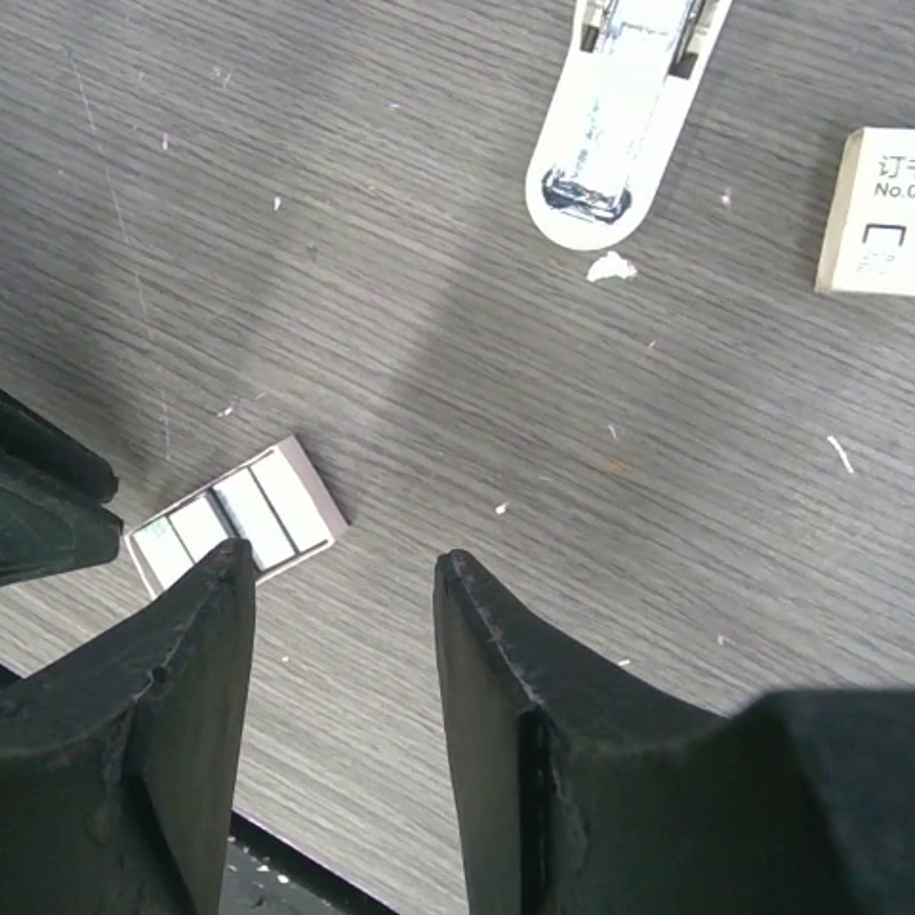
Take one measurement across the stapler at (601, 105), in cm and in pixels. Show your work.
Physical size ~ 2.8 cm
Opposite edges: (556, 87), (680, 137)
Size in the image = sqrt((680 - 556)**2 + (137 - 87)**2) = 134 px
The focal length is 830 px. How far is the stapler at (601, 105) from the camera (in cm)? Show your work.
Depth = focal length * physical size / size in the image = 830 * 2.8 / 134 = 17.3 cm
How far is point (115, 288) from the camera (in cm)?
22.5
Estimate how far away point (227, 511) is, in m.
0.222
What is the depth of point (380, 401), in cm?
21.0
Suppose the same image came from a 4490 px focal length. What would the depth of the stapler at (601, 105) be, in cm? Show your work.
Depth = focal length * physical size / size in the image = 4490 * 2.8 / 134 = 93.8 cm
